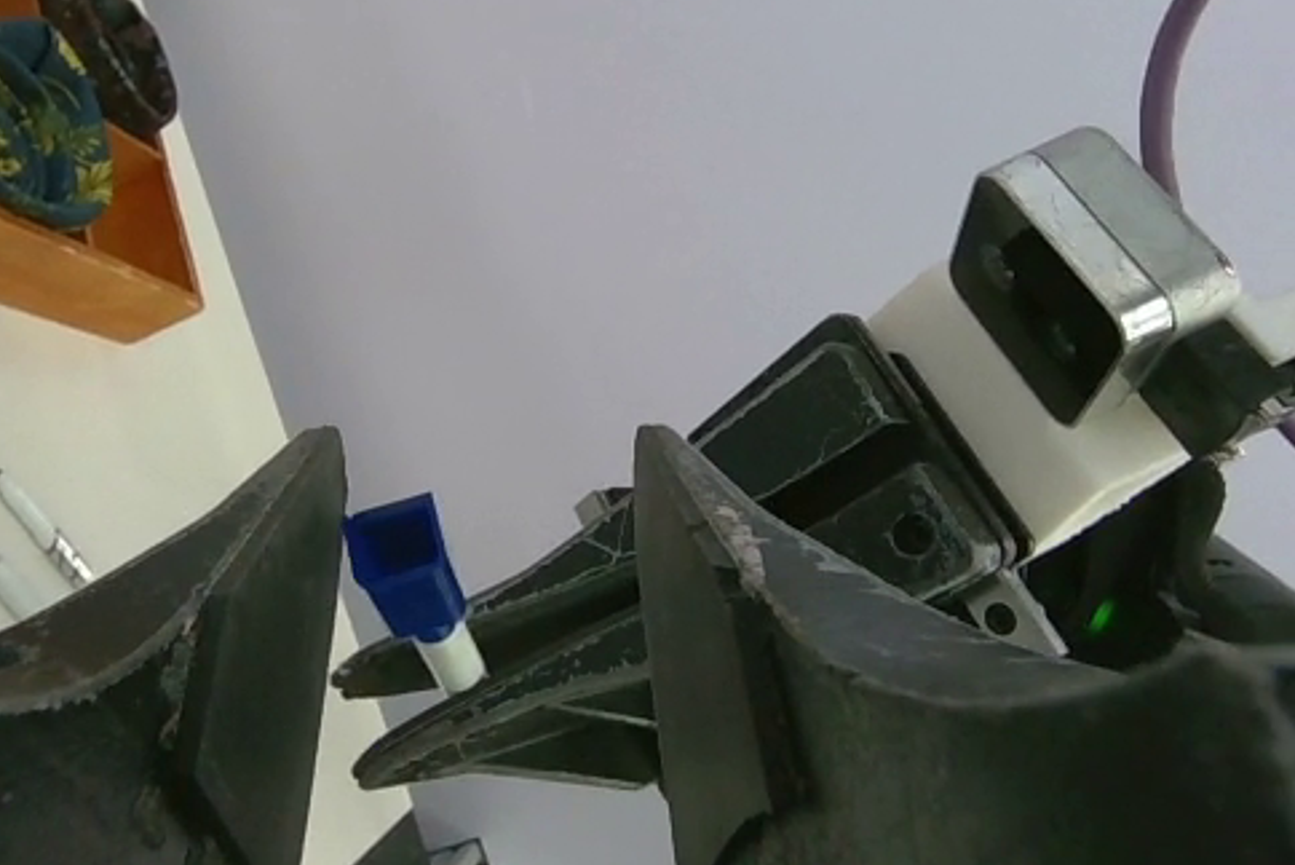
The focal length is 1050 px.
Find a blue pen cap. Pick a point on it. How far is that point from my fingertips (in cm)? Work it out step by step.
Where the fingertips would meet: at (486, 454), depth: about 14.9 cm
Blue pen cap: at (394, 542), depth: about 14.6 cm
Forward = object depth - fingertip depth = 14.6 - 14.9 = -0.3 cm
Right of the fingertips: about -1.3 cm
Down from the fingertips: about 1.2 cm
Total distance = sqrt(forward^2 + right^2 + down^2) = sqrt((-0.3)^2 + (-1.3)^2 + 1.2^2) = 1.8 cm
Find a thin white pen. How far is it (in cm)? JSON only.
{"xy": [14, 590], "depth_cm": 38.0}
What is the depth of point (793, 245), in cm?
67.5
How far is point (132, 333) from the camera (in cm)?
52.3
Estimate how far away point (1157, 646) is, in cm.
26.1
